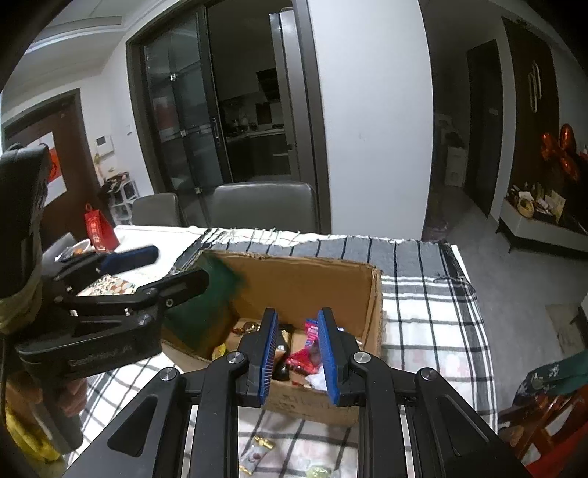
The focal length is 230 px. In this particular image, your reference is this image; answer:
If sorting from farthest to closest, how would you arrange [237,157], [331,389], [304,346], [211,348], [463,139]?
[237,157]
[463,139]
[211,348]
[304,346]
[331,389]

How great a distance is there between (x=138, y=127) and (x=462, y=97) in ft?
12.313

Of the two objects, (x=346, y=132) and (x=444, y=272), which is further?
(x=346, y=132)

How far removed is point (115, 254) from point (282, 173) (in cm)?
342.0

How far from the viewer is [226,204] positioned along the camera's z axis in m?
0.701

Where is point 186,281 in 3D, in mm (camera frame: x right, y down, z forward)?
(-68, 18, 127)

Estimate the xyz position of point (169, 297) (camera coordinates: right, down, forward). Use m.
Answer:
(-0.071, 0.025, 0.111)

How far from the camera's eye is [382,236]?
4.486 feet

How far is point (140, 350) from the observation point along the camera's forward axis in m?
0.077

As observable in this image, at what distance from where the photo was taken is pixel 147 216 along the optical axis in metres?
0.824

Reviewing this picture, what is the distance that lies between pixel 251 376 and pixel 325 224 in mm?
1408

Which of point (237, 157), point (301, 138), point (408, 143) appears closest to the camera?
point (408, 143)

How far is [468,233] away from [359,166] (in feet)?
4.586

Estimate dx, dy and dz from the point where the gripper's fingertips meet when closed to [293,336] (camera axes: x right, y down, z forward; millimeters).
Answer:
(-6, 92, 204)

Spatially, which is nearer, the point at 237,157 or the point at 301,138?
the point at 301,138

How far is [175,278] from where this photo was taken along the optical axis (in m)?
0.120

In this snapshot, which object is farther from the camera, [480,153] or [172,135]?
[480,153]

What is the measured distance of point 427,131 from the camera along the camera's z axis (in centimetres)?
90.5

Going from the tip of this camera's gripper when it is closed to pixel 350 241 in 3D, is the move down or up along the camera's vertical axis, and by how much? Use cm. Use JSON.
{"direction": "up", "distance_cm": 6.5}

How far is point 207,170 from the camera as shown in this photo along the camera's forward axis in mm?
1582

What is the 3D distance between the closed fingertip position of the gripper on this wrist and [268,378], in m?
0.054

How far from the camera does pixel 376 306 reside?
0.657ft

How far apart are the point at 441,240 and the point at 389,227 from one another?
0.472 metres

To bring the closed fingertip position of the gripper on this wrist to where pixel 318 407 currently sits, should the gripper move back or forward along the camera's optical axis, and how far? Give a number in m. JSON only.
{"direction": "forward", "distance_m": 0.031}

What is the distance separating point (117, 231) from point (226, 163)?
910 millimetres

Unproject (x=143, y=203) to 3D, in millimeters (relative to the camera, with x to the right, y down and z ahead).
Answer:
(-684, -221, 824)

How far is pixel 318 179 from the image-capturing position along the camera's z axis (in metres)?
1.277
